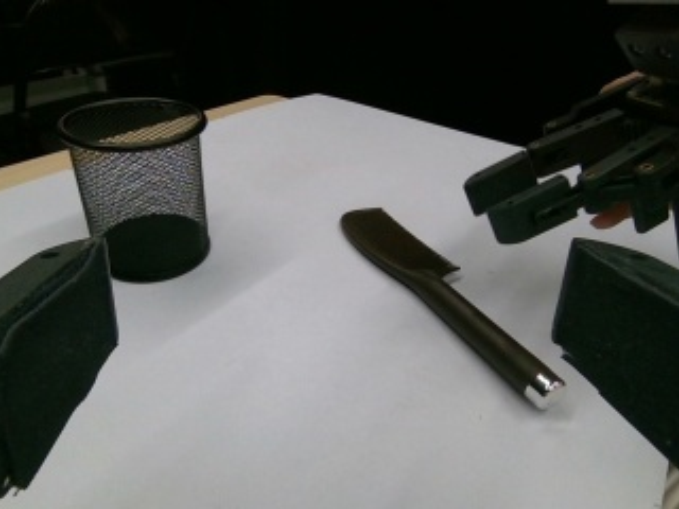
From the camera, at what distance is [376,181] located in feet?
1.51

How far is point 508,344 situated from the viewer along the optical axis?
259 mm

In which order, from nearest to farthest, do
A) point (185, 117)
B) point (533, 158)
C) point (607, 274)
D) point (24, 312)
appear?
1. point (24, 312)
2. point (607, 274)
3. point (533, 158)
4. point (185, 117)

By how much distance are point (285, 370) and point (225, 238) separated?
14.0cm

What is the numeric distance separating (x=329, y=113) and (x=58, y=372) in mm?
593

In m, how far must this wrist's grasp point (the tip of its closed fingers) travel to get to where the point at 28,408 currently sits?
0.07

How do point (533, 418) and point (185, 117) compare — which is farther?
point (185, 117)

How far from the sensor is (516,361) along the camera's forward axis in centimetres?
25.0

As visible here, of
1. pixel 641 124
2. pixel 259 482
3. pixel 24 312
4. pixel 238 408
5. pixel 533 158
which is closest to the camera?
pixel 24 312

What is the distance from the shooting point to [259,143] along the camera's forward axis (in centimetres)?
52.1

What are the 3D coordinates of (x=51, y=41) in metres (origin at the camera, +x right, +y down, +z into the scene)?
(-0.554, -0.412, 0.843)

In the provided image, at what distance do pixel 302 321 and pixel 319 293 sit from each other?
0.03 meters

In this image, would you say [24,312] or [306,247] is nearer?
[24,312]

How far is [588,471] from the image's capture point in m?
0.22

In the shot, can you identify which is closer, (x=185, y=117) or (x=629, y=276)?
(x=629, y=276)

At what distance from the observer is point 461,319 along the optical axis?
279 millimetres

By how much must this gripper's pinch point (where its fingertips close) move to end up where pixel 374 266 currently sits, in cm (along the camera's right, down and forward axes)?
(2.4, 0.7, 22.9)

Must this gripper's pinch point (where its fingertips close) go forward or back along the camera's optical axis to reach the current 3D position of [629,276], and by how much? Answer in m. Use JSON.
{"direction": "back", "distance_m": 0.032}

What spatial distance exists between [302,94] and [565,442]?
1459mm

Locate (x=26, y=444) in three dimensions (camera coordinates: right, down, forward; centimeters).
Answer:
(-4.6, 2.8, 6.3)

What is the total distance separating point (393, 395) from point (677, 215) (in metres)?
0.17

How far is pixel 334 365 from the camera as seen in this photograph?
25.9 cm

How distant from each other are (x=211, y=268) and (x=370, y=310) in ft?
0.38

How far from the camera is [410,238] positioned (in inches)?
14.25

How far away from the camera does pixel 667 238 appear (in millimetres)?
409

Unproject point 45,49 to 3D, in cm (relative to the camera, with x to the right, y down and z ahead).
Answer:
(-56.7, -39.6, 84.3)

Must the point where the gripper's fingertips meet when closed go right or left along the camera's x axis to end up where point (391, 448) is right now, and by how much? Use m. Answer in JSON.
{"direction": "right", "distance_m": 0.023}
